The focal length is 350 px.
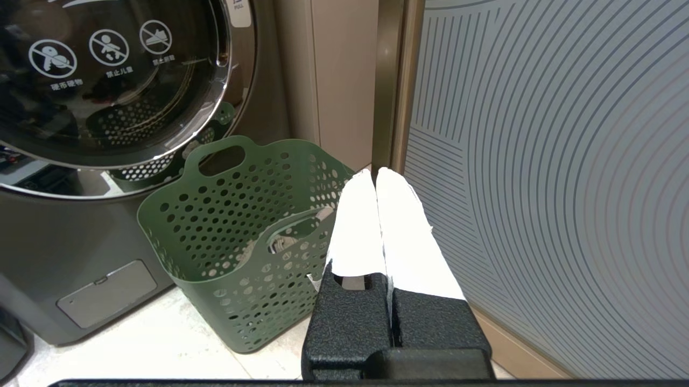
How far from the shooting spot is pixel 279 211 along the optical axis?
87.1cm

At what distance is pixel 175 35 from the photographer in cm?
59.9

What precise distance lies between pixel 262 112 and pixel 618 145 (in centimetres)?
65.5

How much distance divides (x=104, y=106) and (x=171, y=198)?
0.196m

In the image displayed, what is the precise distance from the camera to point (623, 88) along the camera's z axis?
0.348m

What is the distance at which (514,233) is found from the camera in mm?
534

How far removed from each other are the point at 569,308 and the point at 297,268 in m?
0.442

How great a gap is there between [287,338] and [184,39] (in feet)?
2.065

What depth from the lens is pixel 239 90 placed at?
721mm

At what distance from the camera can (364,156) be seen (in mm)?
1156

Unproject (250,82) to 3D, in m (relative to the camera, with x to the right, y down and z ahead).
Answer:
(-0.203, -0.229, 0.730)

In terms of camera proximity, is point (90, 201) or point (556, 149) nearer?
point (556, 149)

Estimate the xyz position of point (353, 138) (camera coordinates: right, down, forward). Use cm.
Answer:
(2.0, -16.2, 106.9)

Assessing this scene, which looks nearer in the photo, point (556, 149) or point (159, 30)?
point (556, 149)

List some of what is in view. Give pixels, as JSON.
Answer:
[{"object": "basket", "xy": [243, 257]}]

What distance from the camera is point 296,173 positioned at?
83.3cm

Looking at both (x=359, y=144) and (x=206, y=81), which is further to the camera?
(x=359, y=144)

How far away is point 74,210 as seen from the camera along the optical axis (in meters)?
0.594
